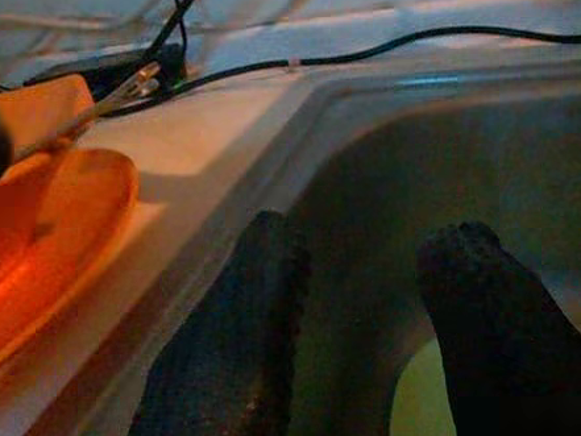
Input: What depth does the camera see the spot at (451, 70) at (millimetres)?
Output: About 341 mm.
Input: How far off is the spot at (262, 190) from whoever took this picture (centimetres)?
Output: Roughly 26 cm.
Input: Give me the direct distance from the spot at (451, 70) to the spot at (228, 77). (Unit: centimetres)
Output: It's about 18 cm.
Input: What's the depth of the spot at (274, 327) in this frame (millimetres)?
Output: Maybe 71 mm.
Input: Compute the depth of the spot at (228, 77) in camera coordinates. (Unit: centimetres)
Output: It's roughly 43 cm from the lens.
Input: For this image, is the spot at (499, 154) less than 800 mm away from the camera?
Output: Yep.
